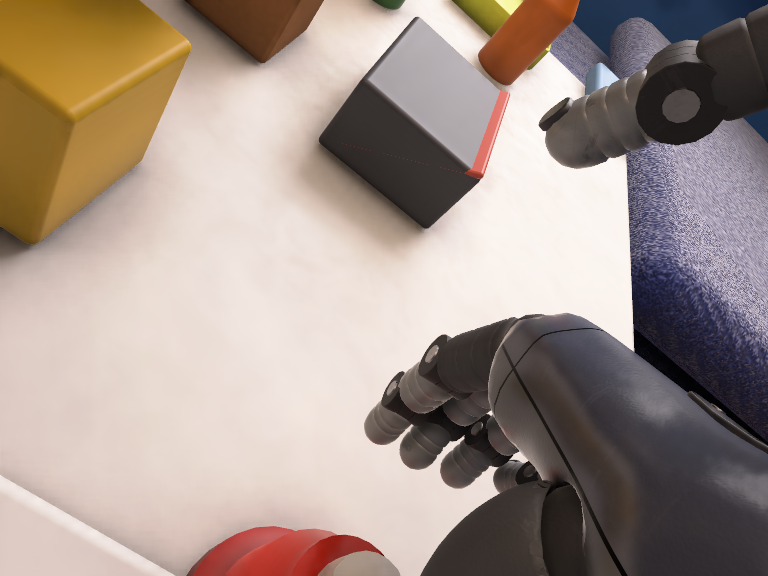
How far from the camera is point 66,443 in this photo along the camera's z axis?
8.34 inches

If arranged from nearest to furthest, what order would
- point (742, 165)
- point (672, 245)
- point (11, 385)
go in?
point (11, 385) → point (672, 245) → point (742, 165)

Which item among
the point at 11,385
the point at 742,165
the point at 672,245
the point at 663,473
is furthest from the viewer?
the point at 742,165

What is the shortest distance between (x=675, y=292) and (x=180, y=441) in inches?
29.83

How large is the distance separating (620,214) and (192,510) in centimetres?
57.2

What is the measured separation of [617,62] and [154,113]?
59.35 inches

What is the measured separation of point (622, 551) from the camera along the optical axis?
7.6cm

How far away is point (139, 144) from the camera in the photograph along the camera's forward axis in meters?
0.27

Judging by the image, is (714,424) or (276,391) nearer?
(714,424)

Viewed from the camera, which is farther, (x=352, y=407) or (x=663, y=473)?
(x=352, y=407)

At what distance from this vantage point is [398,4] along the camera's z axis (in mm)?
565

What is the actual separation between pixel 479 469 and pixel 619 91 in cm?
13.9

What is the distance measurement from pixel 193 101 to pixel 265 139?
0.05 m

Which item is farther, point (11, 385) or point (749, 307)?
point (749, 307)

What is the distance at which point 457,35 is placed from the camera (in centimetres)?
64.0

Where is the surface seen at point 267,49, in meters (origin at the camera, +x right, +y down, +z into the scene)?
(-0.079, -0.162, 0.390)

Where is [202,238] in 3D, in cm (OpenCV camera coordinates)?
(-9.4, -2.6, 29.5)

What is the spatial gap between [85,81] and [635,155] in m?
1.05

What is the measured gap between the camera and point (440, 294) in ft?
1.26

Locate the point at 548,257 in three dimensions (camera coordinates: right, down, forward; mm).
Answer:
(144, -27, 500)

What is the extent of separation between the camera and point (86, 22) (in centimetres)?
21.4

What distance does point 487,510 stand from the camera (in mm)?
99

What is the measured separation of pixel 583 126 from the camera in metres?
0.12
